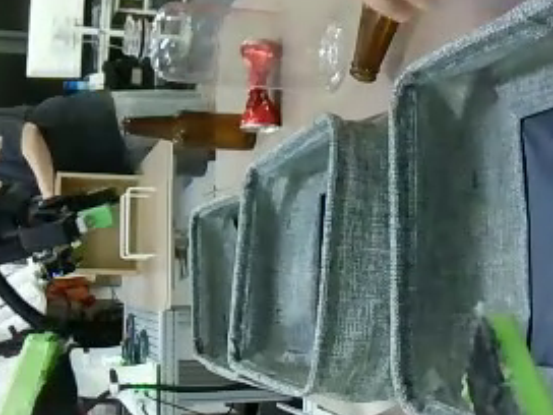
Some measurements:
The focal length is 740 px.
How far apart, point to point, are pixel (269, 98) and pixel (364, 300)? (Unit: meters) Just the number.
0.513
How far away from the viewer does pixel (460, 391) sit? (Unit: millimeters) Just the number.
463
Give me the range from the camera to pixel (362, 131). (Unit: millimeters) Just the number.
552
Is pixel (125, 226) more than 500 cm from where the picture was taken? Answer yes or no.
no
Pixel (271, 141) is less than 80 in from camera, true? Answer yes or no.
yes
